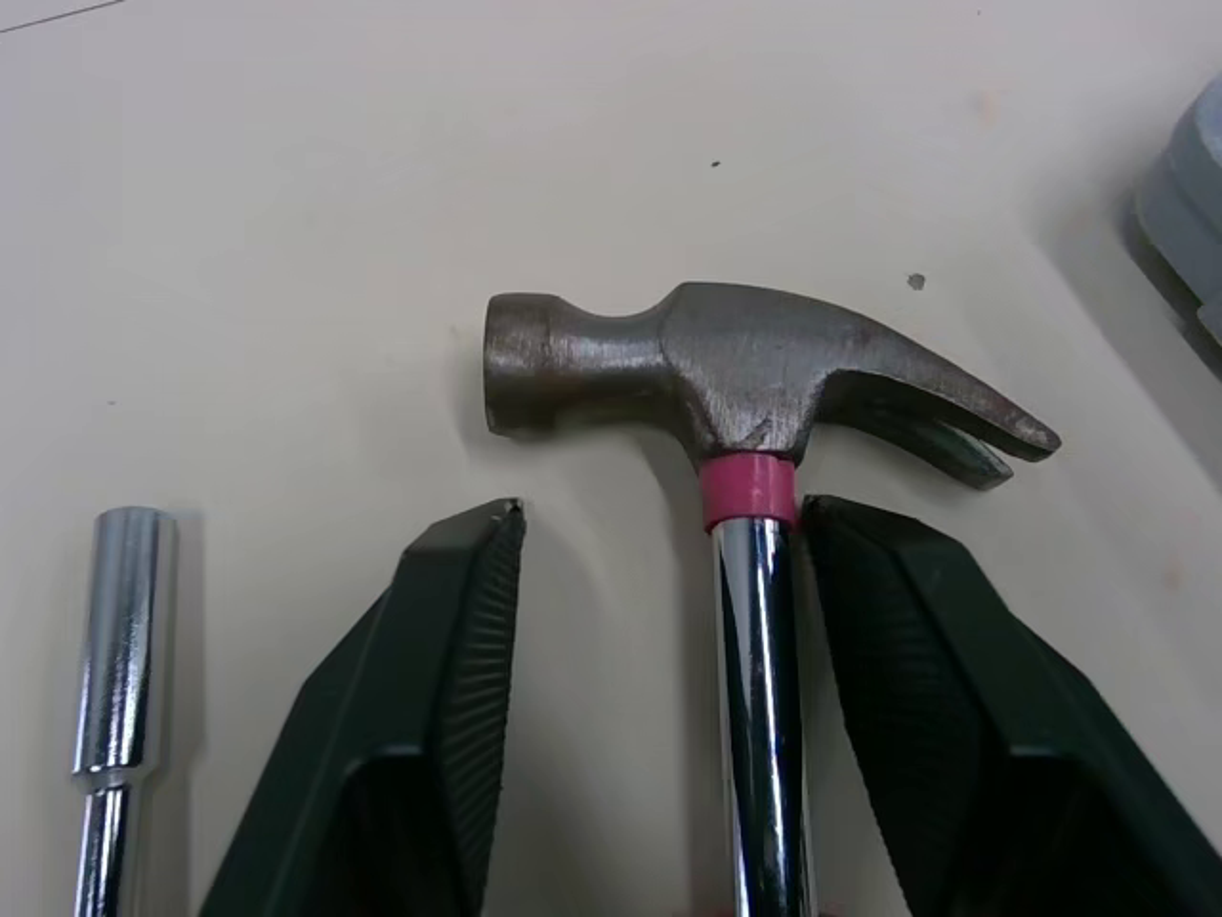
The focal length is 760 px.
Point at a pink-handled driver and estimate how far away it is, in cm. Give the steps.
Position in the image: (119, 633)
Endpoints: (79, 709), (163, 716)
Span in pixels = √((163 - 79)² + (716 - 709)²) = 84 px
Actual span ≈ 1.0 cm
Distance from the camera = focal length × actual span / span in pixels = 760 × 1.0 / 84 = 9.0 cm
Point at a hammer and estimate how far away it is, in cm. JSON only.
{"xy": [753, 373], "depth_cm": 10.0}
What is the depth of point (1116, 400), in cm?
10.9
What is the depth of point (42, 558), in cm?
10.4
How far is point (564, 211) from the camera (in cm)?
12.5
